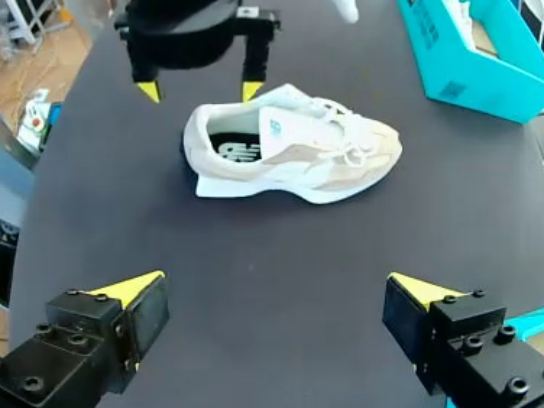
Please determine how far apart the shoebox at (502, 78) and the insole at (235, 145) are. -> About 48.1 centimeters apart.
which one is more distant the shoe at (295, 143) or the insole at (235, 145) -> That would be the insole.
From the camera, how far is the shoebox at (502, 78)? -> 42.3 centimeters or so.
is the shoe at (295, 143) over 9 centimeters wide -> Yes.
